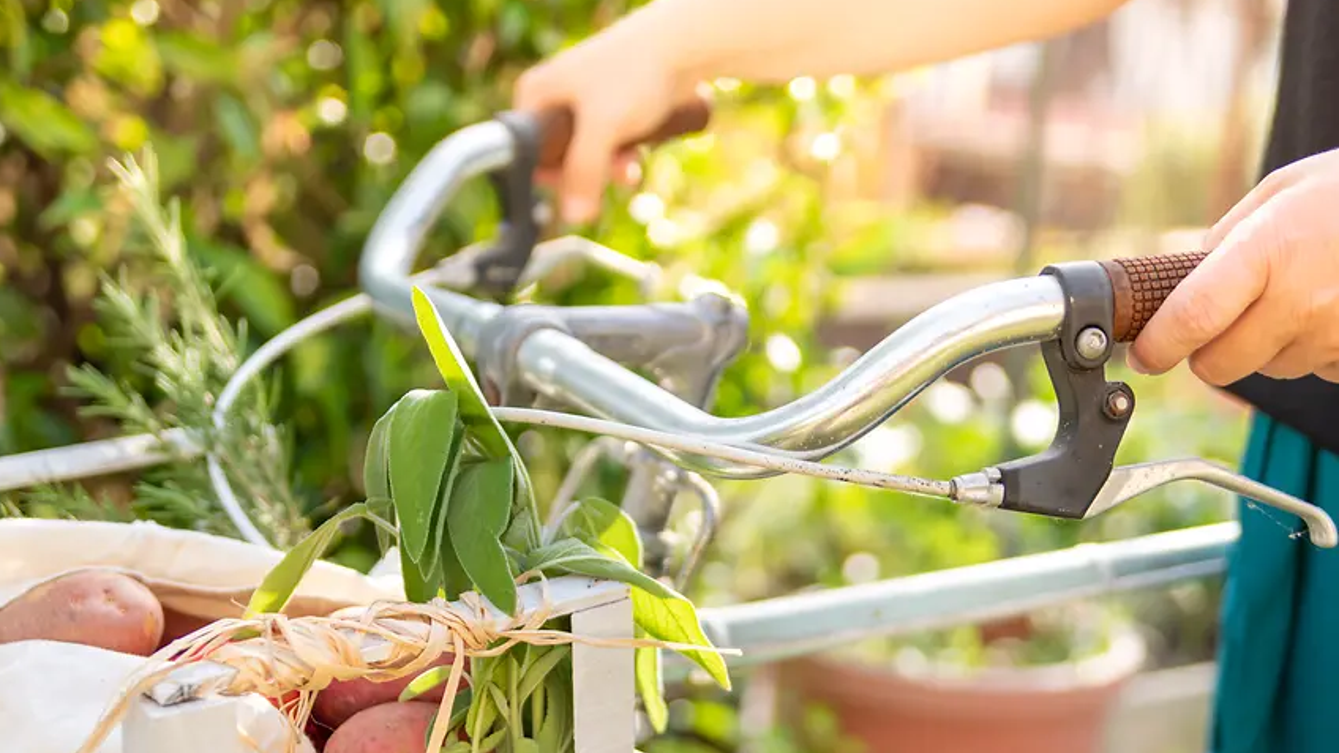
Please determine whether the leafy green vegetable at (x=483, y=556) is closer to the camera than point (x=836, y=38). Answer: yes
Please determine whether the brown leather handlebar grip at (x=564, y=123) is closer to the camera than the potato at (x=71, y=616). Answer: no
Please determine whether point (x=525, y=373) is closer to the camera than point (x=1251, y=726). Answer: yes
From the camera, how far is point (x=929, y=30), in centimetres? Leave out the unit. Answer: 148
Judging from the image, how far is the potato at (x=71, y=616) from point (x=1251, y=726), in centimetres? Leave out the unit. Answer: 77
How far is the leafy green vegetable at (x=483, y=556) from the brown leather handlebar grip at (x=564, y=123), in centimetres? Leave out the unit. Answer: 49
